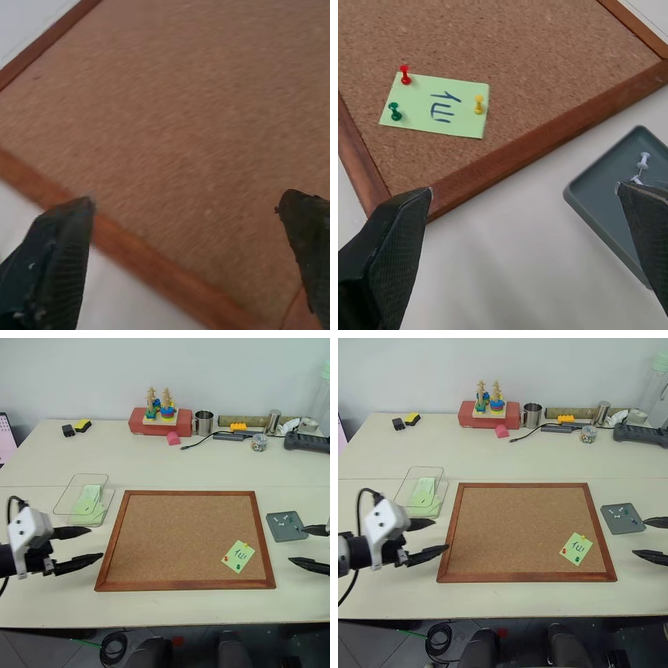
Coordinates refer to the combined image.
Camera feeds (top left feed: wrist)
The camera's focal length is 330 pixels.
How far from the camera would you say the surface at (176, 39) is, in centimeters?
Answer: 27.9 centimeters
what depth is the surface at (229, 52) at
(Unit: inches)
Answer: 10.4 inches
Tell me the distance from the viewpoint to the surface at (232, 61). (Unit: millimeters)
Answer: 258 millimeters
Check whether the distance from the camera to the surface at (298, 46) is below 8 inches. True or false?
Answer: False
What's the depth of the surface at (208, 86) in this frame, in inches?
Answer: 9.8 inches
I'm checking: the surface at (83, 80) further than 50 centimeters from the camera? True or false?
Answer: False
